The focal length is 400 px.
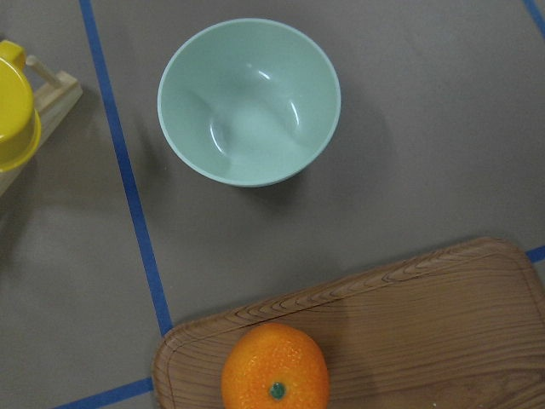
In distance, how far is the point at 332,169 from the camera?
334 mm

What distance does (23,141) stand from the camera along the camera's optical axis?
279mm

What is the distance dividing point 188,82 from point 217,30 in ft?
0.15

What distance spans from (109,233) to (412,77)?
11.54 inches

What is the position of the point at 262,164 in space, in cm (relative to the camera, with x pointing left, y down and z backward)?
(0.8, -3.5, -32.9)

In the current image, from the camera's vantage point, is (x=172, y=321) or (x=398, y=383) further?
(x=172, y=321)

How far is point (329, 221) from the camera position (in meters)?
0.32

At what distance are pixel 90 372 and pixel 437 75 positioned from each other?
1.239 feet

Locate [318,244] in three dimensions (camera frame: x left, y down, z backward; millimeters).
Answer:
(-36, 30, -320)

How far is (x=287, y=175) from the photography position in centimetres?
27.3

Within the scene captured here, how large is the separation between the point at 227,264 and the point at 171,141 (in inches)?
4.18

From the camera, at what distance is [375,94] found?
1.143ft

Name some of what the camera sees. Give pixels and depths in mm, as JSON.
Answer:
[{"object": "pale green bowl", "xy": [249, 101], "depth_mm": 343}]

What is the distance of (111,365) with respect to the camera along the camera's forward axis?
302 mm

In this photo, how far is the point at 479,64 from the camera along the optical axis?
1.158 feet

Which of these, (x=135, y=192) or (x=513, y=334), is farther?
(x=135, y=192)

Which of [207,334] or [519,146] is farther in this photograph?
[519,146]

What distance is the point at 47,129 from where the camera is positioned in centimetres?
33.0
